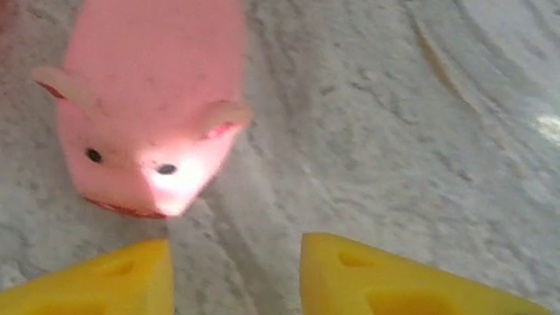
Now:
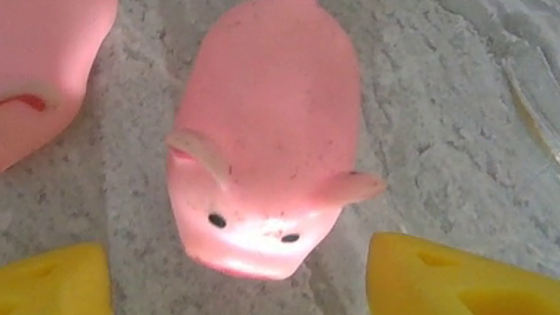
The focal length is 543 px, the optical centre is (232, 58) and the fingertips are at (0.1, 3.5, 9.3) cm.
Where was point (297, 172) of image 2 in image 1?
[168, 104]
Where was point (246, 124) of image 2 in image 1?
[119, 60]
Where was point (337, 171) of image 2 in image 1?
[209, 101]
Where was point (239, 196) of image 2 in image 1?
[110, 128]
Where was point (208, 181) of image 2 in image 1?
[80, 115]
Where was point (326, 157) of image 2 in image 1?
[198, 89]
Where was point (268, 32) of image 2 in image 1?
out of view
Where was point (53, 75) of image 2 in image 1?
out of view
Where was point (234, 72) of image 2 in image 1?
[115, 15]
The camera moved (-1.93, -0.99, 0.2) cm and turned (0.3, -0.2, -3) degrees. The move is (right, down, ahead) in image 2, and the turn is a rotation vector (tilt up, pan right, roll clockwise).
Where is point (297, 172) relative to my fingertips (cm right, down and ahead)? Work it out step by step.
Match in image 1: (168, 104)
Lens distortion: small
Without the rotation = (168, 104) rotated by (-0.3, 0.2, 3) degrees = (167, 103)
Parallax in x = 167 - 297 = -130 px
Pixels from centre = 167 - 232 = -65 px
Depth = (focal length * move right - pixels from centre * move ahead) / parallax = (543 * (-1.93) - (-65) * 0.2) / (-130) = (-1047.99 - (-13)) / (-130) = -1034.99 / (-130) = 8.0 cm
Right of the camera = (x - centre x) * depth / focal length = (297 - 232) * 8.0 / 543 = 1.0 cm
Down from the camera = (y - centre y) * depth / focal length = (172 - 58) * 8.0 / 543 = 1.7 cm
Offset = (right, down, depth) - fingertips = (1.0, 1.7, 8.0) - (0.1, 3.5, 9.3) = (0.9, -1.8, -1.3) cm
Would the fingertips close on that exact spot? no
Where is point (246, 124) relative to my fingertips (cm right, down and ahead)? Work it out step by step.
Match in image 1: (119, 60)
Lens distortion: small
Without the rotation = (119, 60) rotated by (-0.3, 0.2, 3) degrees = (121, 57)
Parallax in x = 121 - 246 = -125 px
Pixels from centre = 121 - 232 = -111 px
Depth = (focal length * move right - pixels from centre * move ahead) / parallax = (543 * (-1.93) - (-111) * 0.2) / (-125) = (-1047.99 - (-22.2)) / (-125) = -1025.79 / (-125) = 8.2 cm
Right of the camera = (x - centre x) * depth / focal length = (246 - 232) * 8.2 / 543 = 0.2 cm
Down from the camera = (y - centre y) * depth / focal length = (124 - 58) * 8.2 / 543 = 1.0 cm
Offset = (right, down, depth) - fingertips = (0.2, 1.0, 8.2) - (0.1, 3.5, 9.3) = (0.1, -2.5, -1.1) cm
Would the fingertips close on that exact spot? no
